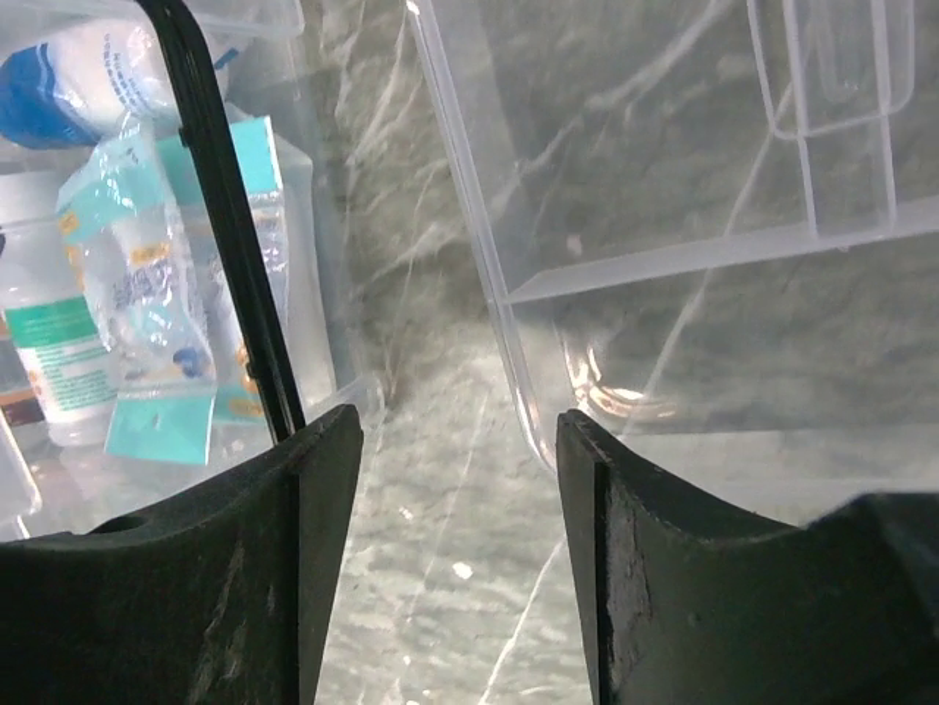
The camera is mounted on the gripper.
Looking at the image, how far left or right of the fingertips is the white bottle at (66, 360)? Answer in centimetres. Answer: Left by 14.8cm.
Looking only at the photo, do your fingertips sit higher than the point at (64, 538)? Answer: Yes.
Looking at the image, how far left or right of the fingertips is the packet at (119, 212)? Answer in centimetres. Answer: Left by 10.4cm.
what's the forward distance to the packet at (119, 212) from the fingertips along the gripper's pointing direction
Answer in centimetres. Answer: 5.7cm.
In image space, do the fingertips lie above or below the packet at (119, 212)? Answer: Below.
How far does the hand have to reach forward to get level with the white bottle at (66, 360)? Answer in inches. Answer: 1.8in.
